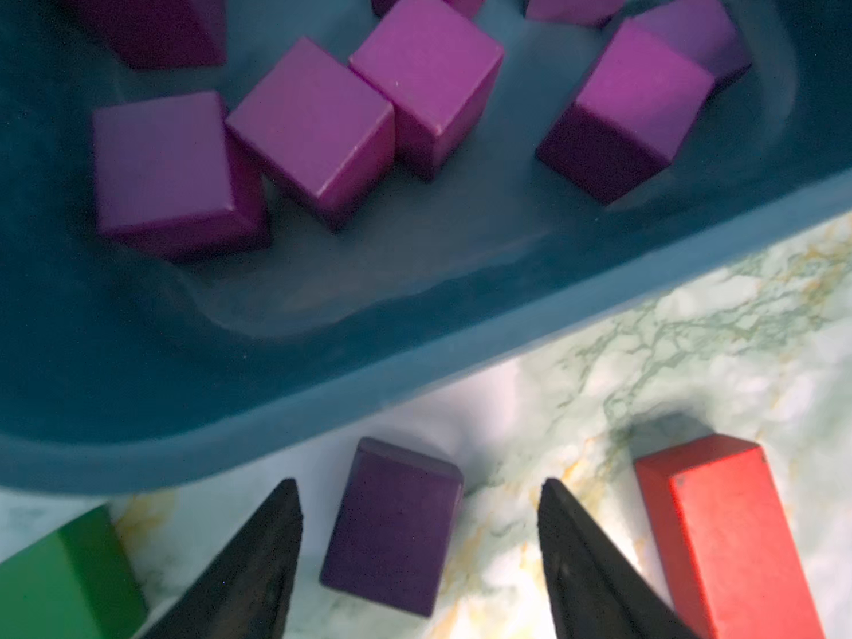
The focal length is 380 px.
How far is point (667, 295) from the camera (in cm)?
12.7
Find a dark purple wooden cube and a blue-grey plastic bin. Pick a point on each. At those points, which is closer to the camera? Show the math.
Dark purple wooden cube: pixel (396, 518), depth: about 9.6 cm
Blue-grey plastic bin: pixel (48, 361), depth: about 6.2 cm
Depths: 6.2 < 9.6
Closer to the camera: blue-grey plastic bin
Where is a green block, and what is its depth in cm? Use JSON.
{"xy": [59, 595], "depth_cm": 8.8}
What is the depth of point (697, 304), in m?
0.127
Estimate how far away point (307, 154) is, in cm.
9.4
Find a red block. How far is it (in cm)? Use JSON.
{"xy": [735, 578], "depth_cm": 10.1}
